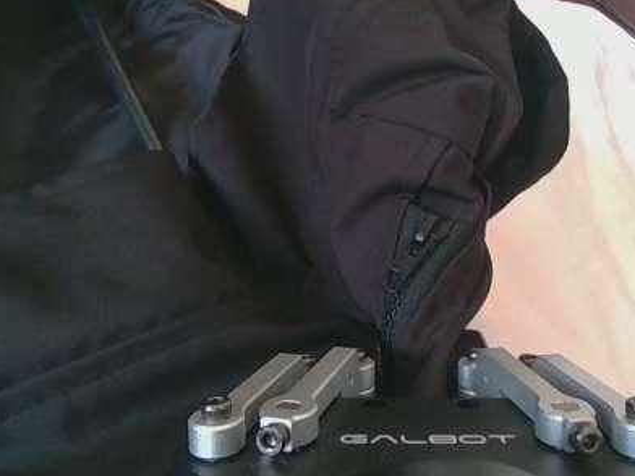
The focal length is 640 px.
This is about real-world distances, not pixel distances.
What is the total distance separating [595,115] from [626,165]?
118 millimetres

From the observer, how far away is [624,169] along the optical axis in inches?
26.38

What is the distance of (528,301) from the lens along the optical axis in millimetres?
391

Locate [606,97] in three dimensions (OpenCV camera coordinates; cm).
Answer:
(42.0, -20.3, 87.7)

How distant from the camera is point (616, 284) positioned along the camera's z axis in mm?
456

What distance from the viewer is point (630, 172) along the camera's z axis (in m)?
0.67

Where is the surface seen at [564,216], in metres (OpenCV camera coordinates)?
(0.196, -0.017, 0.489)

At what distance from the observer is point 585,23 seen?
3.829 feet

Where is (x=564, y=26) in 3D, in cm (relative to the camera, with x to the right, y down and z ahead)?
(42.9, -36.8, 104.8)

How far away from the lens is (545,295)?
40.5 centimetres

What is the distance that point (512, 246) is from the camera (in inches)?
16.63

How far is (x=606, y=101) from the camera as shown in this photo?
86.1cm

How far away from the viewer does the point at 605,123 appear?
76.9 centimetres
